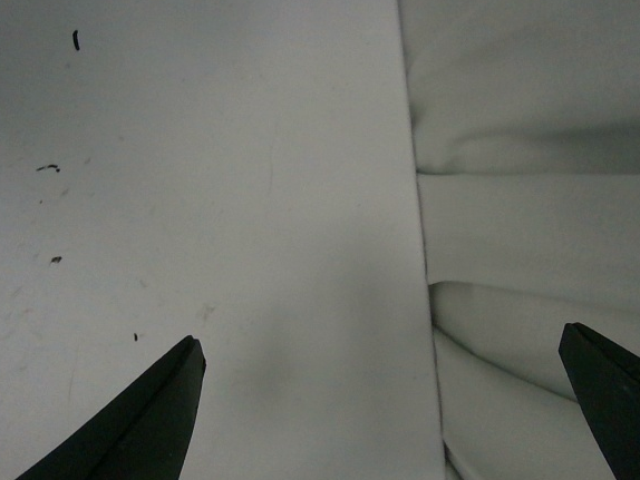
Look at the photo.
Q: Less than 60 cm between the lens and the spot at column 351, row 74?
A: Yes.
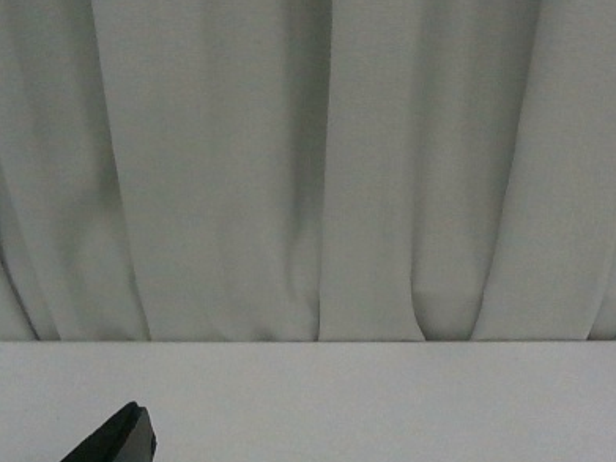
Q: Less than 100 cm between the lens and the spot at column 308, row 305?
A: Yes.
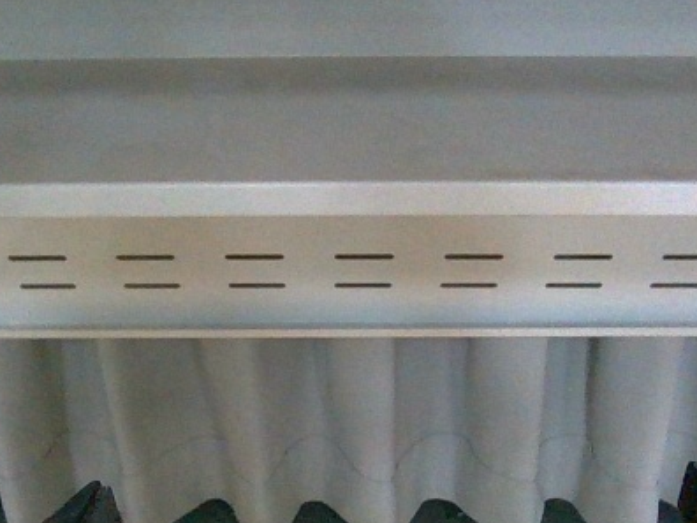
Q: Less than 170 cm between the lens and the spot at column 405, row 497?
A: Yes.
